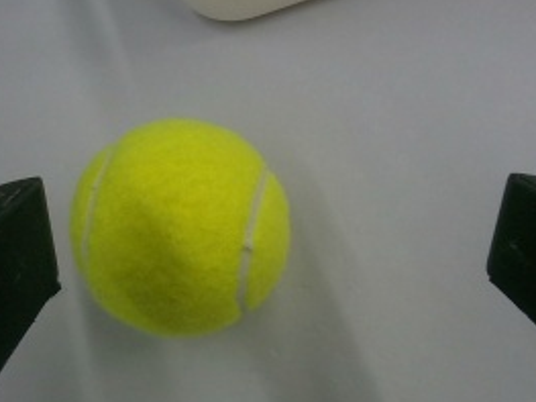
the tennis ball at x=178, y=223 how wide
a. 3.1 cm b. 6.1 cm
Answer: b
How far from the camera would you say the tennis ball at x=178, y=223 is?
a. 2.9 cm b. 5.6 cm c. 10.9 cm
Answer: c
